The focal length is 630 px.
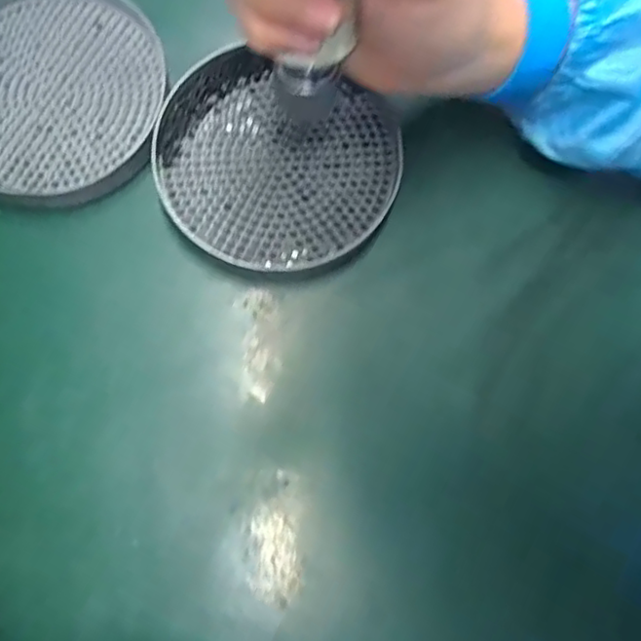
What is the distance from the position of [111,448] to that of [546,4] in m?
0.257

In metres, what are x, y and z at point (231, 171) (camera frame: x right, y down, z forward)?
(-0.043, -0.071, 0.298)

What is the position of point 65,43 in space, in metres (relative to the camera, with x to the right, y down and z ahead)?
(-0.129, -0.141, 0.305)

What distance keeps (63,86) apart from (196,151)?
7.7 cm

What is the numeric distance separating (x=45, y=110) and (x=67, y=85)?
0.68 inches

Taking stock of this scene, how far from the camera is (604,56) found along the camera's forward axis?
257 millimetres

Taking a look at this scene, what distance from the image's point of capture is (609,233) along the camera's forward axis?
1.060 feet

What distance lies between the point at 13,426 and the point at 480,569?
230 millimetres

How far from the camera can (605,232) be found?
1.060ft

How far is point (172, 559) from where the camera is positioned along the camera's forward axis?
0.272m

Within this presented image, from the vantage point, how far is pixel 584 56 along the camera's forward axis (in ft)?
0.847

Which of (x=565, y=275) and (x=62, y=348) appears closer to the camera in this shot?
(x=62, y=348)

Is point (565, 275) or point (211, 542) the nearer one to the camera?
point (211, 542)

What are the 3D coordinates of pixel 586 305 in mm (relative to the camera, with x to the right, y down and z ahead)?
(133, -8, 332)

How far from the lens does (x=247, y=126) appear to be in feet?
0.989

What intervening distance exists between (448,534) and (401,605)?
0.137 ft

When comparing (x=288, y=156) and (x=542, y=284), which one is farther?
(x=542, y=284)

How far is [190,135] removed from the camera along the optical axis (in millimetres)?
300

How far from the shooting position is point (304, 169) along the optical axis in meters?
0.301

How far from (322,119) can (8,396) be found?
0.196 meters

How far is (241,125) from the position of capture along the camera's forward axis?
0.989 ft
